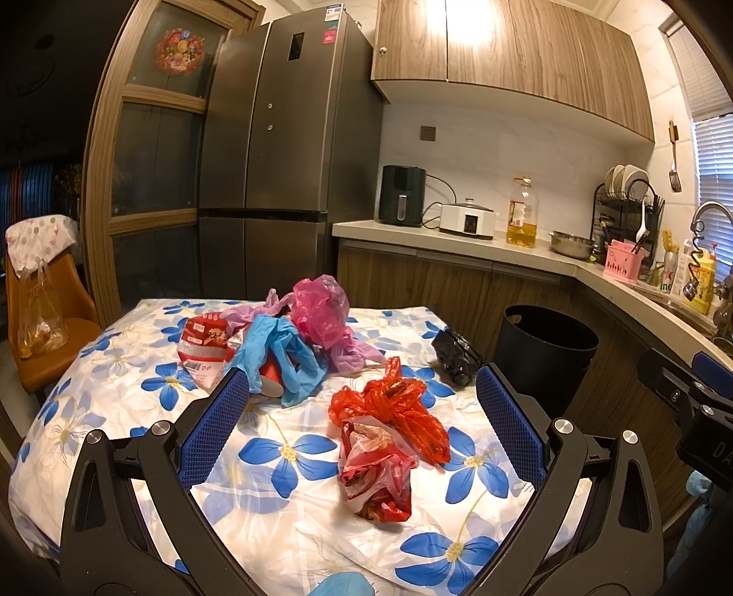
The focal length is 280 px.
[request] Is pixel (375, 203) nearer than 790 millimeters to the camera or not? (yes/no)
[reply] No.
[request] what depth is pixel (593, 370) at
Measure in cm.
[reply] About 59.9 centimeters.
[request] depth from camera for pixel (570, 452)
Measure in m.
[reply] About 0.052 meters.
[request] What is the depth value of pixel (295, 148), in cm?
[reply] About 92.8 centimeters.
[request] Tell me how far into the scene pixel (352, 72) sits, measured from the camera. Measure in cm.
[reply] About 92.3 centimeters.
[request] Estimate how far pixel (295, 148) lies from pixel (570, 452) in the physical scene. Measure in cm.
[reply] About 109.7 centimeters.
